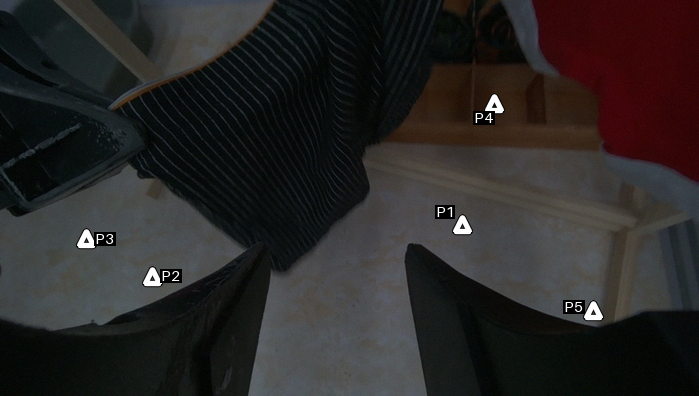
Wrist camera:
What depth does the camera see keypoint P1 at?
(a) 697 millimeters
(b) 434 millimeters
b
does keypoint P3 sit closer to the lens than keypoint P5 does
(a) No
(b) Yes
a
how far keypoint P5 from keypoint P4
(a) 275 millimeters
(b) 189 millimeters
a
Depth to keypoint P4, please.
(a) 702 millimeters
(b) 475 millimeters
b
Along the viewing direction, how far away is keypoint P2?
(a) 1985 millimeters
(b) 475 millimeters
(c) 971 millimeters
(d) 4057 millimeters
b
